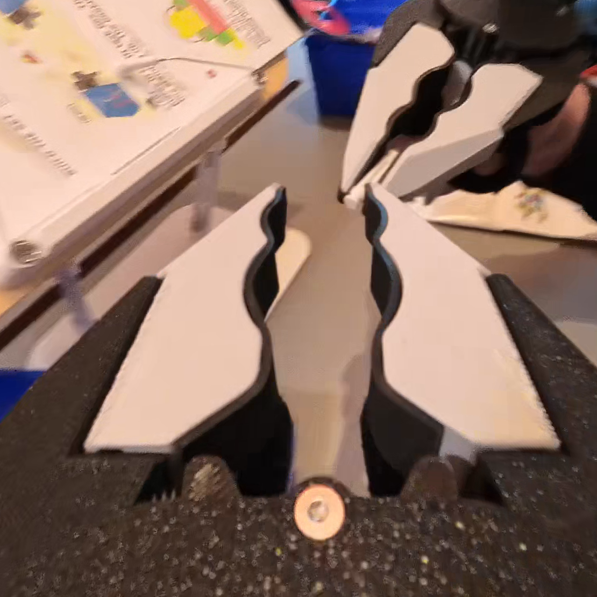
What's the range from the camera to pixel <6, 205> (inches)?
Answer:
8.8
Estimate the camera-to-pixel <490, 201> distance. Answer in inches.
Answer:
17.0
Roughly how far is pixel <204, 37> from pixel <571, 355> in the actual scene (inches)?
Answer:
12.7
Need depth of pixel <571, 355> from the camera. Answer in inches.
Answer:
2.9
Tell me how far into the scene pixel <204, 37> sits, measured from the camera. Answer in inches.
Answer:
11.7
